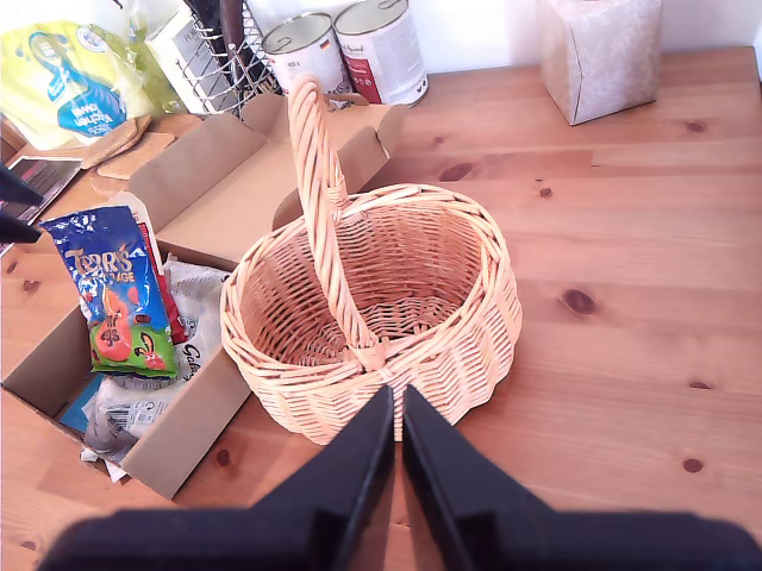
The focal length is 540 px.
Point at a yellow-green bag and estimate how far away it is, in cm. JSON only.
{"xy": [72, 83], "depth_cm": 82.6}
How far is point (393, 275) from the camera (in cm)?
49.2
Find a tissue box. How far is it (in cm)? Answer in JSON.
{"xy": [595, 54], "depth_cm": 55.5}
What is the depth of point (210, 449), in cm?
46.3
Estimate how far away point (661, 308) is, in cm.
43.6
